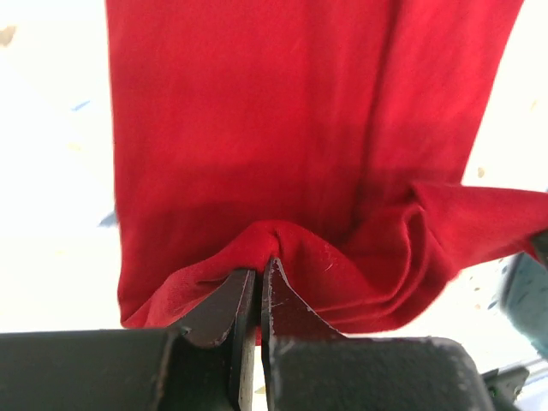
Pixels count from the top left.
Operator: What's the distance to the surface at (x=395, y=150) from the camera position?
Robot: Around 9 inches.
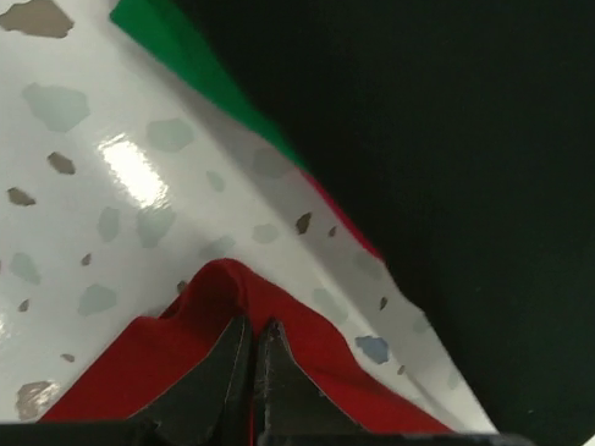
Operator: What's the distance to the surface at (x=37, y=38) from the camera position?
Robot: Around 7 inches.
